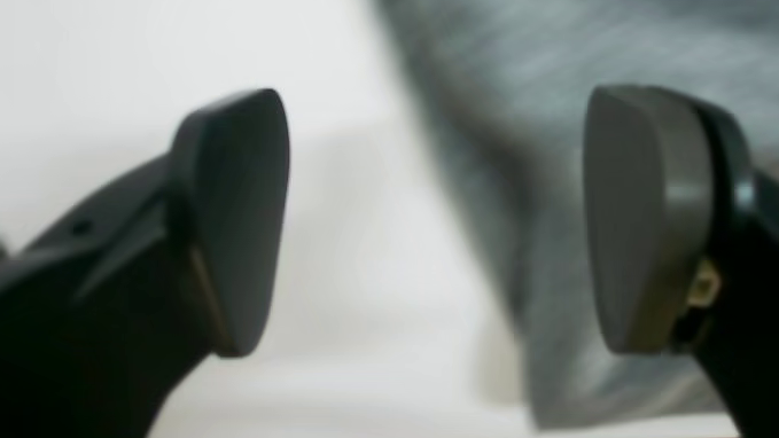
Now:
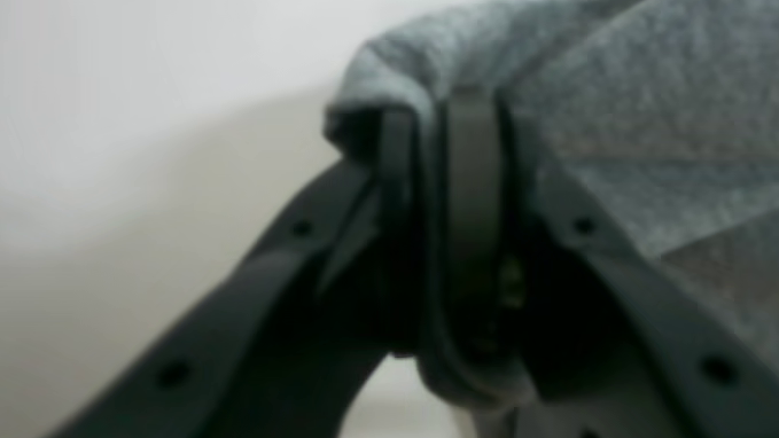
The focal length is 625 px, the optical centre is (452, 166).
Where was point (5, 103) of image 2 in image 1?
out of view
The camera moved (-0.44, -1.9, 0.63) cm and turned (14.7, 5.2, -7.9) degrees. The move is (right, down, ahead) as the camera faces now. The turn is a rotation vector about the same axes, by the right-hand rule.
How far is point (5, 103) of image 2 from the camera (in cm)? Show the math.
Same point in image 1: out of view, so can't triangulate
Estimated depth: about 24.7 cm
